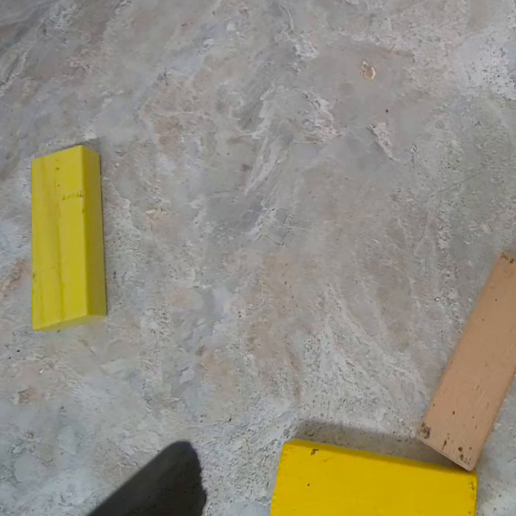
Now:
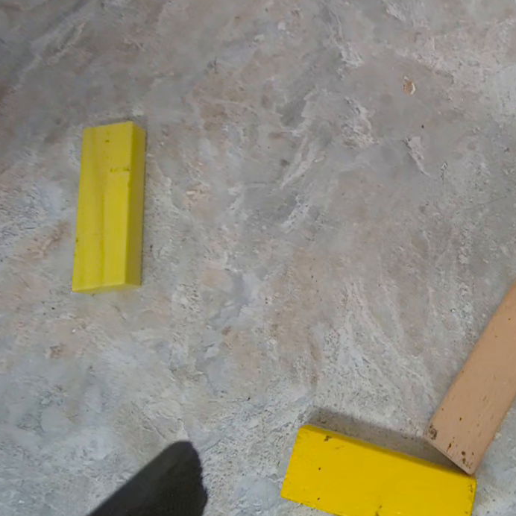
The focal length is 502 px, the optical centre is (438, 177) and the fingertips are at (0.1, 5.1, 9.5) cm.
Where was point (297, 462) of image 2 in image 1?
[285, 481]
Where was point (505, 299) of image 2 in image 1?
[491, 279]
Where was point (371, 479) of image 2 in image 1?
[365, 490]
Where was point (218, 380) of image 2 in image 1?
[196, 404]
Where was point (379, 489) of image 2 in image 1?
[374, 499]
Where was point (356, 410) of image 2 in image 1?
[345, 418]
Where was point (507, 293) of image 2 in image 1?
[492, 273]
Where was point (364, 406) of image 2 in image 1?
[352, 412]
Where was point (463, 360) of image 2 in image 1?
[452, 350]
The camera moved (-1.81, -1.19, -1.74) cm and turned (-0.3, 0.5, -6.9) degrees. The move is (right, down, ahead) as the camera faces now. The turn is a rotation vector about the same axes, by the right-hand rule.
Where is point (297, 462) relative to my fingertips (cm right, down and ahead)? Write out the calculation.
Match in image 1: (285, 481)
Lens distortion: small
Corrected for the turn = (285, 481) rotated by (0.3, -0.5, 6.9) degrees = (245, 458)
Parallax in x = 245 - 297 = -52 px
Pixels from centre = 245 - 438 = -193 px
Depth = (focal length * move right - pixels from centre * move ahead) / parallax = (502 * (-1.81) - (-193) * (-1.74)) / (-52) = (-908.62 - 335.82) / (-52) = -1244.44 / (-52) = 23.9 cm
Right of the camera ≈ -6.6 cm
Down from the camera ≈ 12.7 cm
Offset = (right, down, depth) - fingertips = (-6.6, 12.7, 23.9) - (0.1, 5.1, 9.5) = (-6.7, 7.6, 14.4) cm
Is that point where the fingertips would close? no
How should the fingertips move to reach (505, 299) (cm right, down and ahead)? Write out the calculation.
Match in image 1: (491, 279)
Lens distortion: small
Corrected for the turn = (491, 279) rotated by (0.3, -0.5, 6.9) degrees = (474, 282)
Parallax in x = 474 - 505 = -31 px
Pixels from centre = 474 - 438 = 36 px
Depth = (focal length * move right - pixels from centre * move ahead) / parallax = (502 * (-1.81) - 36 * (-1.74)) / (-31) = (-908.62 - (-62.64)) / (-31) = -845.98 / (-31) = 27.3 cm
Right of the camera ≈ 3.7 cm
Down from the camera ≈ 6.2 cm
Offset = (right, down, depth) - fingertips = (3.7, 6.2, 27.3) - (0.1, 5.1, 9.5) = (3.6, 1.1, 17.8) cm
Is that point where the fingertips would close? no
